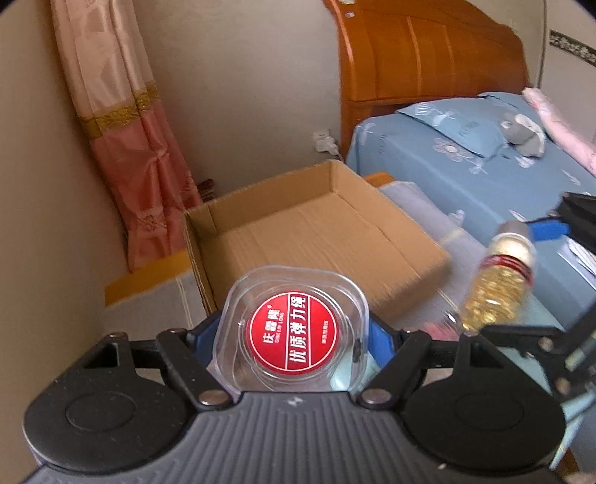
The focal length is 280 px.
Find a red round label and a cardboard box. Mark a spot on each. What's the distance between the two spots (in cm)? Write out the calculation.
Red round label: pixel (292, 330), depth ≈ 12.2 cm
Cardboard box: pixel (315, 217), depth ≈ 42.3 cm
Difference across the image ≈ 9.2 cm
Depth difference = 42.3 - 12.2 = 30.1 cm
Total distance = √(difference across the image² + depth difference²) = √(9.2² + 30.1²) = 31.5 cm
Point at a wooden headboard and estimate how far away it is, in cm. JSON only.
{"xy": [404, 53], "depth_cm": 87.1}
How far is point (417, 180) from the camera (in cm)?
80.1
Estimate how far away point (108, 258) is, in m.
0.560
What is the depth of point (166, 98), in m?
0.803
